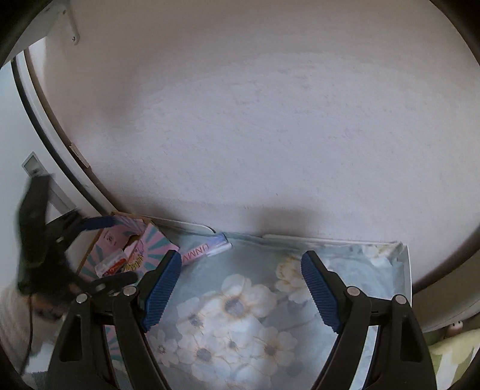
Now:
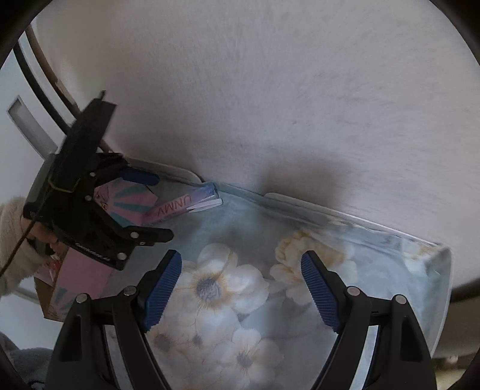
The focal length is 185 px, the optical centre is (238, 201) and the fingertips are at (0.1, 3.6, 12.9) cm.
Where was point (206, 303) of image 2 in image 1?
[234, 317]
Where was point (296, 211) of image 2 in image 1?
[285, 244]
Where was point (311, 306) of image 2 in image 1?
[308, 302]
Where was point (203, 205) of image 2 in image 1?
[218, 249]
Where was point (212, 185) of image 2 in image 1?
[222, 234]
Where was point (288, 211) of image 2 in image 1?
[280, 244]
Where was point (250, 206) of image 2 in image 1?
[253, 245]
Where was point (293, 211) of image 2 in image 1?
[283, 243]
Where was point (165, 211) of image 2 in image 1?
[188, 257]
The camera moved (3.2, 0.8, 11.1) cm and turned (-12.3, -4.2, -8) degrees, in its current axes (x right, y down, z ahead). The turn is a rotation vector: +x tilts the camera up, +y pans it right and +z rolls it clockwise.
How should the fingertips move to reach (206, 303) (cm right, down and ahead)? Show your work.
Match in image 1: (234, 317)
Lens distortion: too large to triangulate
Estimated depth ≈ 20.6 cm
Right of the camera ≈ -4.1 cm
Down from the camera ≈ 12.9 cm
From the fingertips = (right, down, depth) − fingertips = (-4.1, 12.9, 20.6) − (0.1, 3.6, 12.9) = (-4.2, 9.3, 7.7) cm
Would closing now pinch that exact spot? no
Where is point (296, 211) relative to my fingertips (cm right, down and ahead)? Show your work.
Match in image 1: (285, 244)
Lens distortion: small
Corrected for the turn = (285, 244) rotated by (12.3, 4.2, 8) degrees = (294, 211)
Parallax in x = 294 − 296 = -2 px, too small to triangulate
Estimated depth ≈ 23.2 cm
Right of the camera ≈ 7.6 cm
Down from the camera ≈ 1.3 cm
From the fingertips = (right, down, depth) − fingertips = (7.6, 1.3, 23.2) − (0.1, 3.6, 12.9) = (7.5, -2.3, 10.3) cm
Would closing now pinch that exact spot? no
